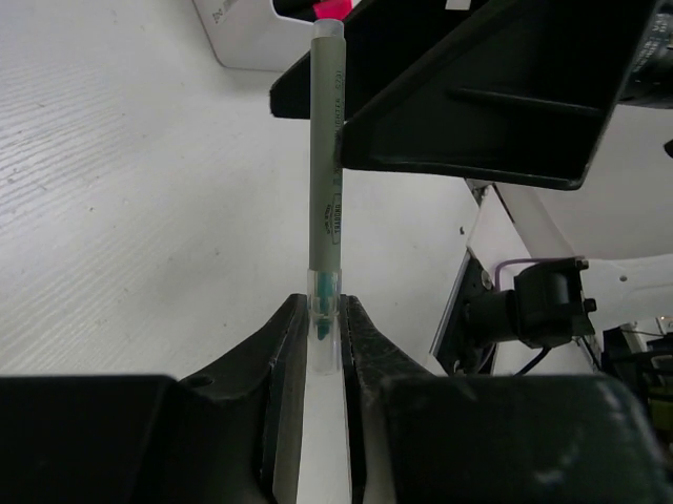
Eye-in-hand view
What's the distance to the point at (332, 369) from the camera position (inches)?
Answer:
Maybe 5.9 in.
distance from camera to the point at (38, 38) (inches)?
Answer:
9.4 in or so.
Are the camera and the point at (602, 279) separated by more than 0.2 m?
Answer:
yes
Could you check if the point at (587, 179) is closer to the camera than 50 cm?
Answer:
no
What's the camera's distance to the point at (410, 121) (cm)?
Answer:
I'd say 11.6 cm.
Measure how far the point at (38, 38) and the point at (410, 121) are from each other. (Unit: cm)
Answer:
Around 24.8 cm, point to point.
